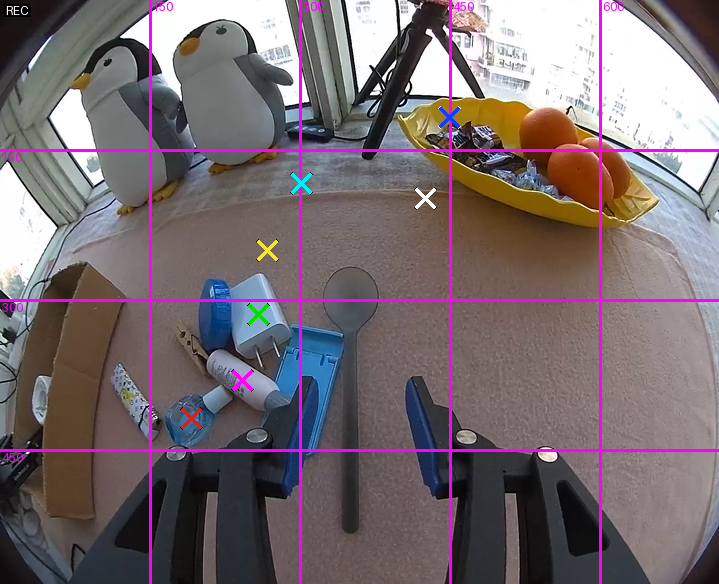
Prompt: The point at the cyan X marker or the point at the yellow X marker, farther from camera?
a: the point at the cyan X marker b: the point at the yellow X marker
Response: a

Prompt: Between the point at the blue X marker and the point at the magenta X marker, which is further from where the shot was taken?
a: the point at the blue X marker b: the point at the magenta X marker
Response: a

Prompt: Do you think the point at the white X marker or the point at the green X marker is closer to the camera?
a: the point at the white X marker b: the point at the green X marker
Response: b

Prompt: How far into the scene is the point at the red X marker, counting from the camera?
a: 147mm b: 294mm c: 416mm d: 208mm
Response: a

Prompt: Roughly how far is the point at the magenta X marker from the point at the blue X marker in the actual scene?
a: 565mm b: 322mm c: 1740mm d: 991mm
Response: b

